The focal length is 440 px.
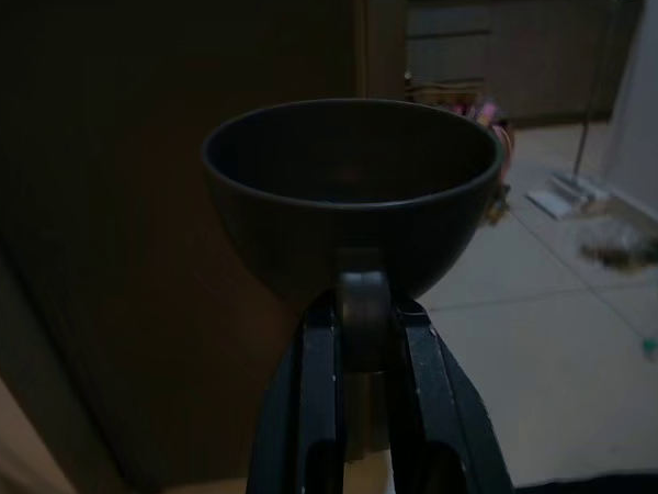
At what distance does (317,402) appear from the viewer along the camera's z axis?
2.69 inches

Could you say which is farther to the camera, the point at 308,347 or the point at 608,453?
the point at 608,453

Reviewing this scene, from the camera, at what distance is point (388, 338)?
92mm

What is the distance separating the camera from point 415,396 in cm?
7.0

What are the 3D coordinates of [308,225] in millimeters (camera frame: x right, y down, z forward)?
(-5, -5, 103)

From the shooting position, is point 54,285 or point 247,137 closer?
point 247,137

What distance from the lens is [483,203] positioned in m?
0.117

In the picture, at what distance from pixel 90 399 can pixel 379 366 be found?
77.8 centimetres

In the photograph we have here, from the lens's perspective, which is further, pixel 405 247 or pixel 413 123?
pixel 413 123

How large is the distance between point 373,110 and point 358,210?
8.5 centimetres

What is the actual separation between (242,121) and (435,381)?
0.383ft

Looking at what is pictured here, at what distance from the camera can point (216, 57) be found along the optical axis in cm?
43.6

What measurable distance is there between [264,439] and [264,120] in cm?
12.4

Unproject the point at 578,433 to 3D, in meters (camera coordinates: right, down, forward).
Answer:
(0.522, 0.389, 0.908)

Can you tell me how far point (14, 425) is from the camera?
58.1 cm

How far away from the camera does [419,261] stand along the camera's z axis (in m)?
0.112

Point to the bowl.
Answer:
[353, 200]

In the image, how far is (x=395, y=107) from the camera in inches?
6.56
